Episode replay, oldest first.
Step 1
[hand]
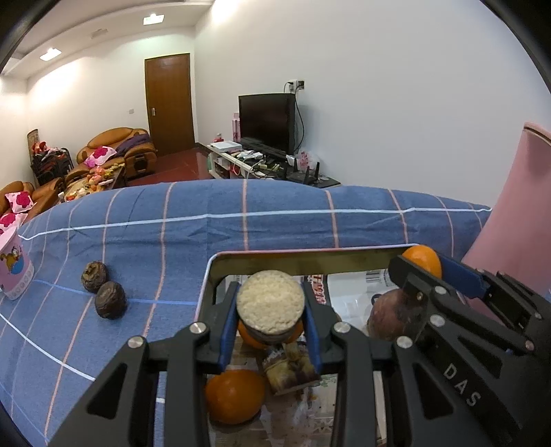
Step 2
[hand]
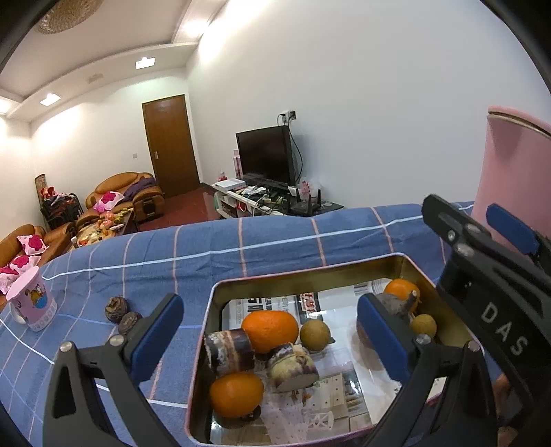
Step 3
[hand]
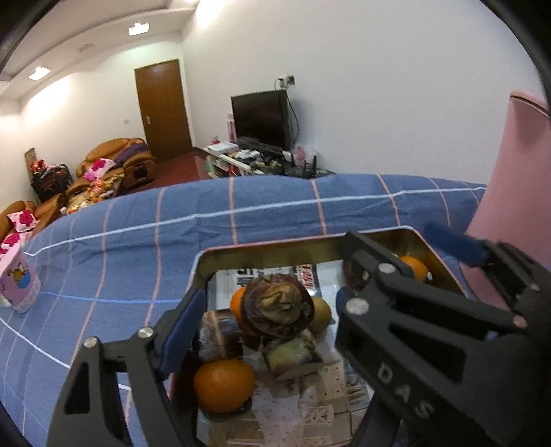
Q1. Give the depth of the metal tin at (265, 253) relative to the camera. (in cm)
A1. Roughly 18 centimetres

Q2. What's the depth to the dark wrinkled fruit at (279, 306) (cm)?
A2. Roughly 10 centimetres

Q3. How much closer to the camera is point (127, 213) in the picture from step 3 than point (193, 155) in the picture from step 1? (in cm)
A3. 324 centimetres

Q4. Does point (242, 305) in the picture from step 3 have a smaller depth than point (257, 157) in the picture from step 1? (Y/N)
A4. Y

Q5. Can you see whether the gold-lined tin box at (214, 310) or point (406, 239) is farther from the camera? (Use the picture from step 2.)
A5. Point (406, 239)

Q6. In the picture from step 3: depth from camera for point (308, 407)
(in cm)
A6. Roughly 10 centimetres

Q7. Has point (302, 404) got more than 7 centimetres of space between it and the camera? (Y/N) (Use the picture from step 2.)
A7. Y

